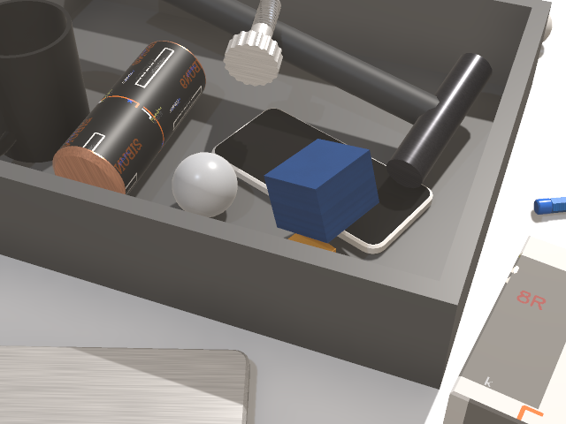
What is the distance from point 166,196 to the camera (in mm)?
602

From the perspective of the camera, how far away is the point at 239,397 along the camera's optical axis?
0.478 m

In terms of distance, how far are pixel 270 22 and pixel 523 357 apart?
1.324 ft

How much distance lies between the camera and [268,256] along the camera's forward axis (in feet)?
1.544

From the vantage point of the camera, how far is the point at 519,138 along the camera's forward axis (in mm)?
648

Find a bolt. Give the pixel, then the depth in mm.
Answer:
(256, 49), 584 mm

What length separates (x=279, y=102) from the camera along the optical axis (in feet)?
2.213

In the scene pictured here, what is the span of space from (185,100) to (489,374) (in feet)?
1.353

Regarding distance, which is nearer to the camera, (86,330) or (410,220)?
(86,330)

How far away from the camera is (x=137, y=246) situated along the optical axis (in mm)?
508

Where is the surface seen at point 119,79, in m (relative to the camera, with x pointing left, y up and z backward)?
(0.114, 0.092, -0.616)

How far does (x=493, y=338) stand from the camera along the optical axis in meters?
0.264

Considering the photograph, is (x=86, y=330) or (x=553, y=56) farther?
(x=553, y=56)

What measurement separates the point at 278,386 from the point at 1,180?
19.9 centimetres

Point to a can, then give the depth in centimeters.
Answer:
[133, 119], 58.3 centimeters

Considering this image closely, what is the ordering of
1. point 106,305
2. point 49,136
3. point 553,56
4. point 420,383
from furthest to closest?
point 553,56, point 49,136, point 106,305, point 420,383

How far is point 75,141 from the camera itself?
56.3 centimetres

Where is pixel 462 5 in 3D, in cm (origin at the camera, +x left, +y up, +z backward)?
(-13.3, 15.3, -65.4)

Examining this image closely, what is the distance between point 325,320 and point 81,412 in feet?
0.460
